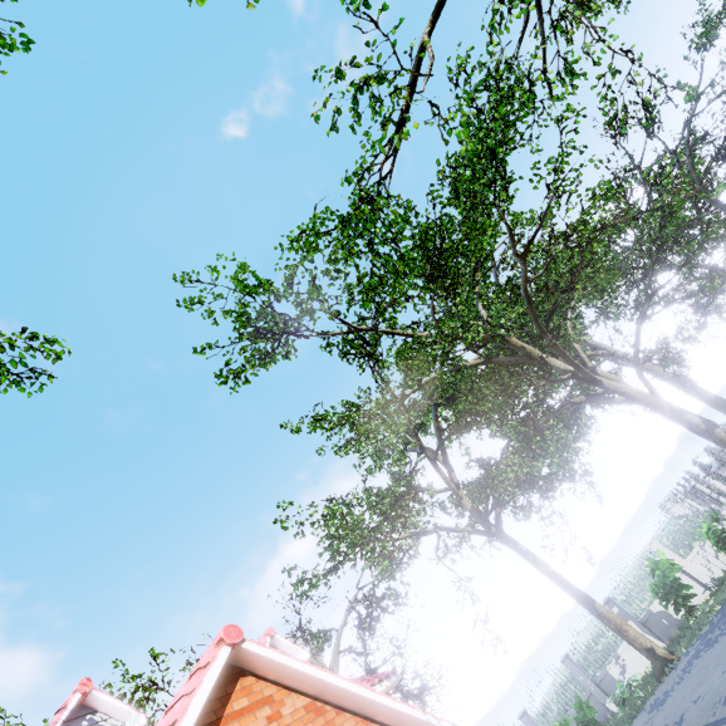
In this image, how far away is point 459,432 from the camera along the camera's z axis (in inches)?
872

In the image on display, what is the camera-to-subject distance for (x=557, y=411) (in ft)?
55.0

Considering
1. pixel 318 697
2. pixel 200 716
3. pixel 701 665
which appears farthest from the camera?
pixel 701 665

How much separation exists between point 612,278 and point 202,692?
20118 millimetres

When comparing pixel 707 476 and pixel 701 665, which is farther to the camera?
pixel 707 476

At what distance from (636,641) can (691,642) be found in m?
1.78

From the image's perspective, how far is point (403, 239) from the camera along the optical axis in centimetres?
1064

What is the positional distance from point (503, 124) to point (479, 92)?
273cm

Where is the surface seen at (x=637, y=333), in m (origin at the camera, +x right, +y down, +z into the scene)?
(13.07, -1.41, 19.43)

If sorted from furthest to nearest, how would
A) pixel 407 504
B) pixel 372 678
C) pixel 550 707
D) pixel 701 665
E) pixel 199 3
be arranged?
pixel 550 707 → pixel 407 504 → pixel 372 678 → pixel 701 665 → pixel 199 3

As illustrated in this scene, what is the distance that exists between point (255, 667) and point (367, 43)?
31.3ft

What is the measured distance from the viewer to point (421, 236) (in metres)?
17.8

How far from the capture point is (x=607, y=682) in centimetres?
1749

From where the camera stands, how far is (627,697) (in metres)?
16.6

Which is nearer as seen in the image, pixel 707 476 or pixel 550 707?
pixel 707 476

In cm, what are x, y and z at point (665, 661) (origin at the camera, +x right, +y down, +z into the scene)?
(1117, 1103, 1512)

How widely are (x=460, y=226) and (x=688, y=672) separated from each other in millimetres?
17389

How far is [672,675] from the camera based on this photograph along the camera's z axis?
14.3 metres

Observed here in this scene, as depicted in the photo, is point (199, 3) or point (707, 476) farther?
point (707, 476)

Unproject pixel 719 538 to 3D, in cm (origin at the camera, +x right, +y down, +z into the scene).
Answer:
(1354, 666, 1558)

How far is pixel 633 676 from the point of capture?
15940 mm

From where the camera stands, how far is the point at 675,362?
21454 mm

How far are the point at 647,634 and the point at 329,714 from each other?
1834 cm
